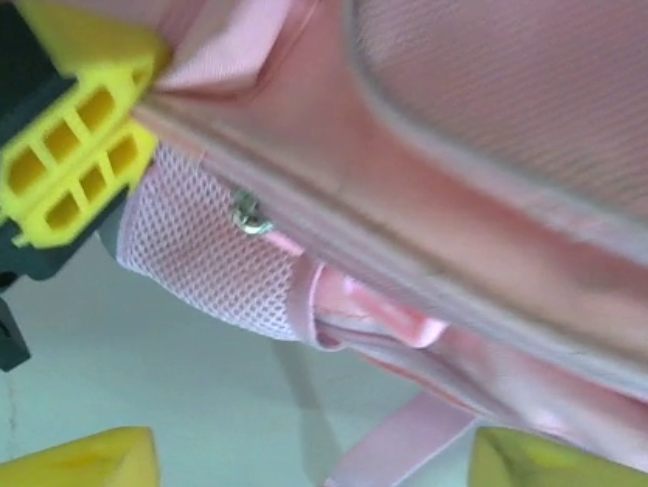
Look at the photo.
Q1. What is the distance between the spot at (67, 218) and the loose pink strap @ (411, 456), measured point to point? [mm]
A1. 188 mm

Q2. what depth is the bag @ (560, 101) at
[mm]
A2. 135 mm

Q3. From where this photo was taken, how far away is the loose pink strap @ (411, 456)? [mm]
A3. 277 mm

